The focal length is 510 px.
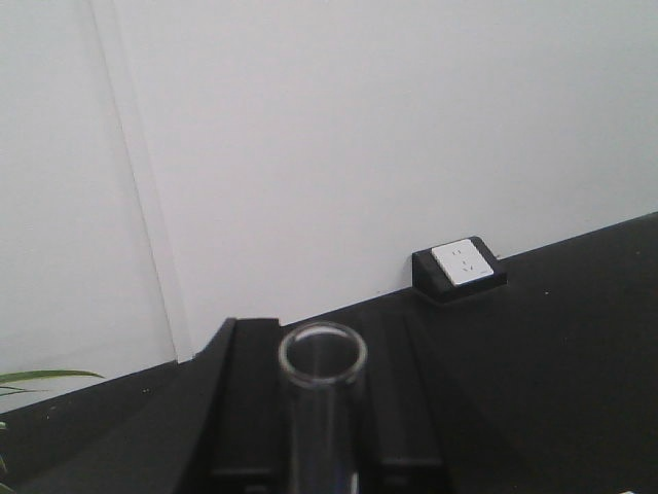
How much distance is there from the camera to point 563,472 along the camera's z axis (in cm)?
53.3

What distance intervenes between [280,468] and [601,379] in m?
0.71

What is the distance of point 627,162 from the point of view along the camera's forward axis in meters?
1.11

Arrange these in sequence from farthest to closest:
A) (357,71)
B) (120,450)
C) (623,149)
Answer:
(623,149)
(357,71)
(120,450)

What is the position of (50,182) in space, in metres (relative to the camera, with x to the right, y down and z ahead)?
(-0.350, -0.055, 0.671)

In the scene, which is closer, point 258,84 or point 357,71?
point 258,84

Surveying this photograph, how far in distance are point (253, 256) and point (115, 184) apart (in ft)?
0.77

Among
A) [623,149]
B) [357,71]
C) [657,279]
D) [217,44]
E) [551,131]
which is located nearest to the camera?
[217,44]

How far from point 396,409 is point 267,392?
2.3cm

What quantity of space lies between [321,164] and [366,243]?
0.17 meters

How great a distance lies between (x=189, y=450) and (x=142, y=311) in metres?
0.74

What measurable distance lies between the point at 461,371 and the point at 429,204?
0.32 metres

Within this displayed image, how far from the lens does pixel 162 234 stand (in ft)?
2.45

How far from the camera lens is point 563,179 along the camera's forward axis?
1.04 metres

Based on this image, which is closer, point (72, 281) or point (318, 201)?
point (72, 281)

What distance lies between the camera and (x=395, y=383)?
0.09m

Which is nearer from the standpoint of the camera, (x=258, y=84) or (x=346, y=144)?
(x=258, y=84)

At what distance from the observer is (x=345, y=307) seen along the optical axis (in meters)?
0.91

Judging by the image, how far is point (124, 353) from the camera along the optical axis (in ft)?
2.54

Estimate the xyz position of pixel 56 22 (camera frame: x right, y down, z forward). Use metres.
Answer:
(-0.320, -0.248, 0.626)

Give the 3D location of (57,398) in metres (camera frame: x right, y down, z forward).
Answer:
(-0.379, 0.254, 0.745)

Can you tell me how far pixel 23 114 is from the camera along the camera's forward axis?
2.093 ft

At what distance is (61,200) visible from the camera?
0.68 meters
